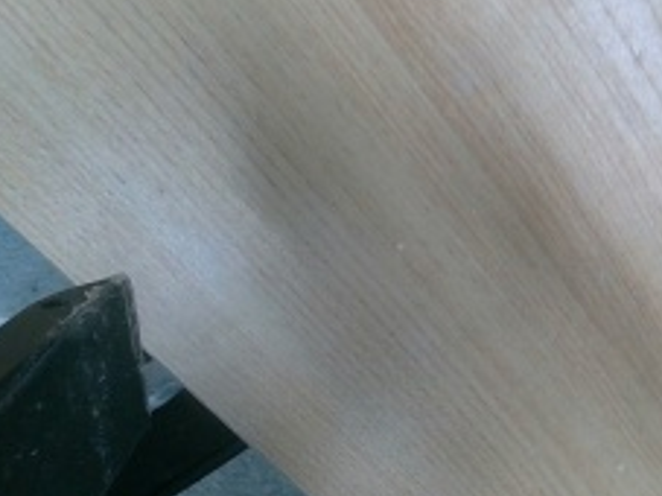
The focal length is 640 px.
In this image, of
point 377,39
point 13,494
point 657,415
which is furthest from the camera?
point 657,415

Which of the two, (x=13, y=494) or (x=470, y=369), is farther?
(x=470, y=369)

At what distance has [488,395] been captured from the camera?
13.9 centimetres

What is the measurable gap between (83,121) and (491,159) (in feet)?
0.256

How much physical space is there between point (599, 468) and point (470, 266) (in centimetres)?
6.2

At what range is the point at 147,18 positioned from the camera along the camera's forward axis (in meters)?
0.121

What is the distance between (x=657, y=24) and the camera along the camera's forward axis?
11.1 cm

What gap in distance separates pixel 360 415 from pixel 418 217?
0.049 metres

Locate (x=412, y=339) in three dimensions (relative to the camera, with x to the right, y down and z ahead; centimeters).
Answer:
(1.8, 2.0, 13.6)

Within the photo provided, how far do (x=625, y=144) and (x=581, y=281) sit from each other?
29 mm

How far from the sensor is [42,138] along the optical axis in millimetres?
130

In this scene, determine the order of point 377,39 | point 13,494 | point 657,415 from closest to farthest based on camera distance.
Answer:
point 13,494 < point 377,39 < point 657,415

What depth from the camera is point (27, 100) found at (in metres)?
0.128

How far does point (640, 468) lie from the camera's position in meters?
0.143

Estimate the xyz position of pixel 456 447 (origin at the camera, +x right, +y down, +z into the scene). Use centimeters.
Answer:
(3.0, 4.7, 14.4)

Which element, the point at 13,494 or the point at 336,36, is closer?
the point at 13,494

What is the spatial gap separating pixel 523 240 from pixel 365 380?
0.152ft

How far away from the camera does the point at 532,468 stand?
145 millimetres

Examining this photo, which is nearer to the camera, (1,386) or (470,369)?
(1,386)

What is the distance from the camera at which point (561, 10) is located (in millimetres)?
112

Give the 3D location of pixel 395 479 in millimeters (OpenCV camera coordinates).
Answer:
(16, 56, 149)

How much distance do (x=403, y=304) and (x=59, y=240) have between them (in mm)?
71

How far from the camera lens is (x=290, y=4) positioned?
11.7cm
